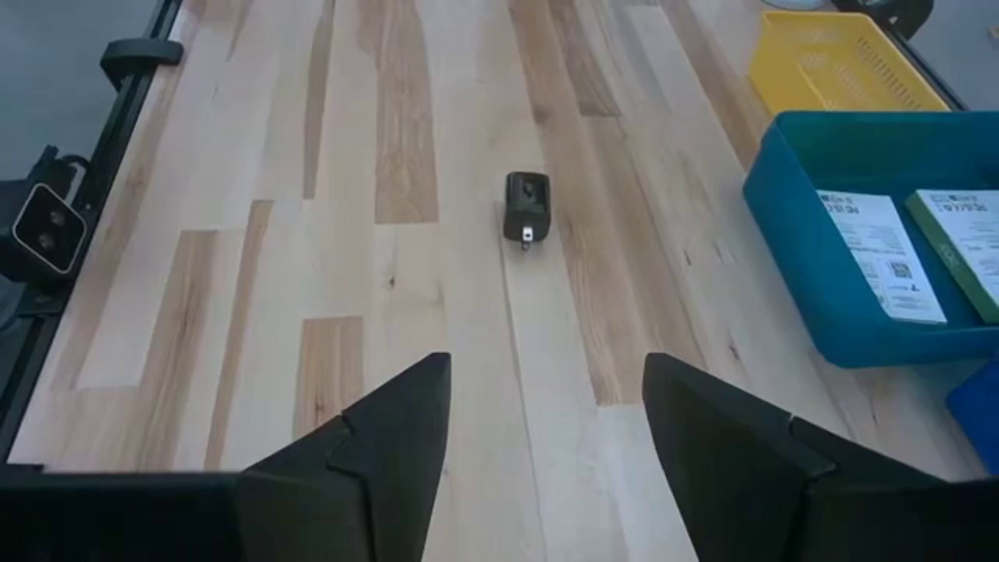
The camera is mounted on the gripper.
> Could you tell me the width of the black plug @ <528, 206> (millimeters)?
Approximately 31mm
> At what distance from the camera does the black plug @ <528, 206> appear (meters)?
Approximately 0.346m
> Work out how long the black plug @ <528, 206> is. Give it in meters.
Approximately 0.054m
